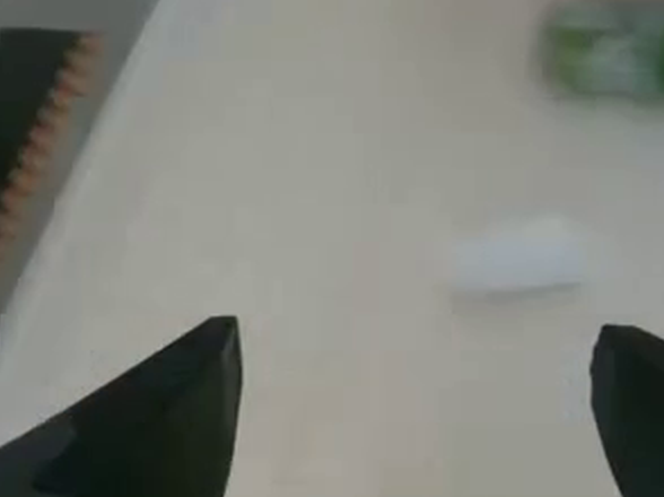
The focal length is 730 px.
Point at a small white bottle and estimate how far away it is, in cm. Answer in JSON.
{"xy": [520, 260], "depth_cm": 44.0}
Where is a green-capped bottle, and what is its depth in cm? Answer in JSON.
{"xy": [642, 46], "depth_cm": 40.6}
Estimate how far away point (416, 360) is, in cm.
44.3
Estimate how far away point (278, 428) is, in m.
0.463
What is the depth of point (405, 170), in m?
0.495
